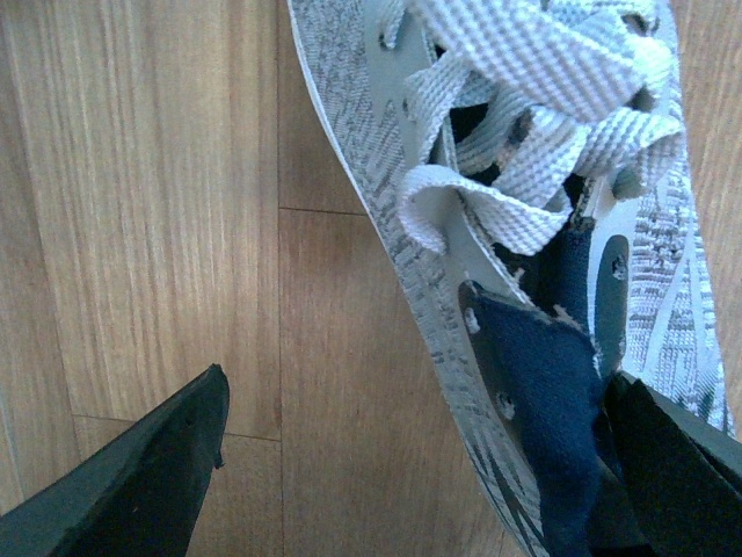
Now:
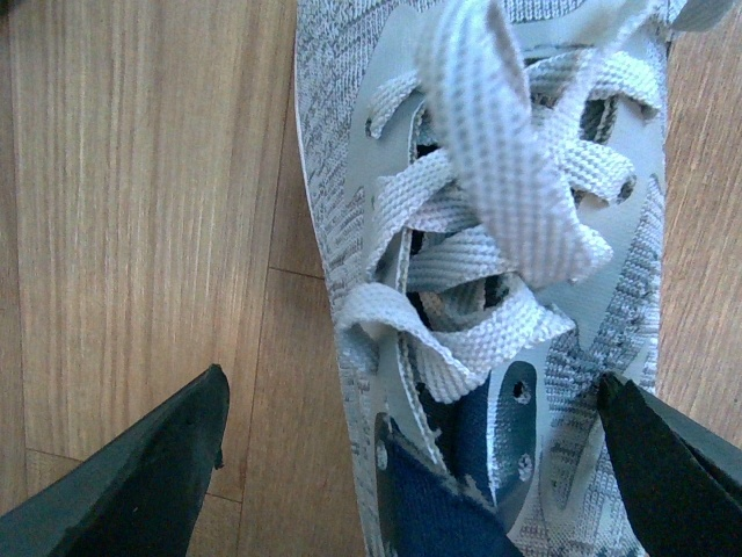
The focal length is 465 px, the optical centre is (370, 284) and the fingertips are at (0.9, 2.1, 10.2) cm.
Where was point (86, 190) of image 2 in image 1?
[94, 156]
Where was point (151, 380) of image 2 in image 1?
[180, 333]
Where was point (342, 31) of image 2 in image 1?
out of view
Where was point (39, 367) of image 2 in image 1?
[74, 335]
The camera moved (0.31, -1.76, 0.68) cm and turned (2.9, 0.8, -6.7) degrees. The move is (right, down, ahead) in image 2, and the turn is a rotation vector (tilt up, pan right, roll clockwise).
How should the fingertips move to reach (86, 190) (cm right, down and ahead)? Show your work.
Match in image 1: (94, 156)
Lens distortion: small
With the camera's turn undone = (94, 156) rotated by (-2.9, -0.8, 6.7) degrees = (105, 149)
Shift in y = 149 - 190 = -41 px
Pixels from centre = 149 - 284 = -135 px
Depth = (focal length * move down - pixels from centre * move ahead) / shift = (465 * (-1.76) - (-135) * 0.68) / (-41) = (-818.4 - (-91.8)) / (-41) = -726.6 / (-41) = 17.7 cm
Right of the camera: about -11.0 cm
Down from the camera: about -3.6 cm
From the fingertips = (right, down, depth) - fingertips = (-11.0, -3.6, 17.7) - (0.9, 2.1, 10.2) = (-11.9, -5.7, 7.5) cm
Between the fingers? no
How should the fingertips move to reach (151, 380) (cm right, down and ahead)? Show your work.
Match in image 1: (180, 333)
Lens distortion: small
With the camera's turn undone = (180, 333) rotated by (-2.9, -0.8, 6.7) degrees = (165, 334)
Shift in y = 334 - 380 = -46 px
Pixels from centre = 334 - 284 = 50 px
Depth = (focal length * move down - pixels from centre * move ahead) / shift = (465 * (-1.76) - 50 * 0.68) / (-46) = (-818.4 - 34) / (-46) = -852.4 / (-46) = 18.5 cm
Right of the camera = (x - centre x) * depth / focal length = (151 - 370) * 18.5 / 465 = -8.7 cm
Down from the camera = (y - centre y) * depth / focal length = (380 - 284) * 18.5 / 465 = 3.8 cm
From the fingertips = (right, down, depth) - fingertips = (-8.7, 3.8, 18.5) - (0.9, 2.1, 10.2) = (-9.6, 1.7, 8.3) cm
Between the fingers? no
